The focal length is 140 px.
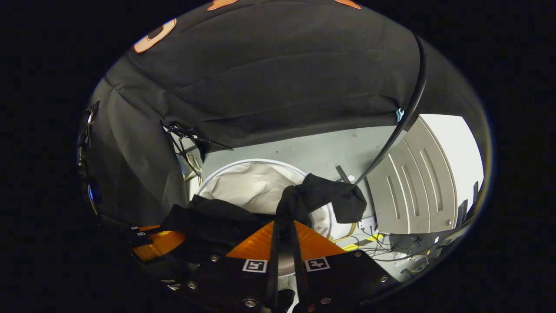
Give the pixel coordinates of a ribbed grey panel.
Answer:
(404, 191)

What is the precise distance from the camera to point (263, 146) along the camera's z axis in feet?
3.341

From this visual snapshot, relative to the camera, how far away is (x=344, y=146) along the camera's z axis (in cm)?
90.7

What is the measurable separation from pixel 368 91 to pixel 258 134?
2.649ft

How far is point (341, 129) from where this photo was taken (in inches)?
37.41

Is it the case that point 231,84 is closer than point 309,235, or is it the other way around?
point 309,235

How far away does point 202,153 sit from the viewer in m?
1.039

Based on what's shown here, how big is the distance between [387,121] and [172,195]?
1724mm

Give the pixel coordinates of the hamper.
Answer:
[252,182]

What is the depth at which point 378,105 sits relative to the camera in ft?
2.433

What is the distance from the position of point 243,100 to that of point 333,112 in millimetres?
564

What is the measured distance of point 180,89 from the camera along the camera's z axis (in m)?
0.486

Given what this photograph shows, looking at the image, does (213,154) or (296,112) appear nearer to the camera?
(296,112)

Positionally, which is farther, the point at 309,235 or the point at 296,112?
the point at 296,112

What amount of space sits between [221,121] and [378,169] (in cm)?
93.9

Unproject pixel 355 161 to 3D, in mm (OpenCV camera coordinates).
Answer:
(516, 16, 845)

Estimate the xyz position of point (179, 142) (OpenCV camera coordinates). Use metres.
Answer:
(-0.752, -0.149, 0.838)

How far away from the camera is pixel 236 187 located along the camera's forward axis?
0.423 metres

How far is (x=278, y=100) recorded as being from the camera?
27.10 inches
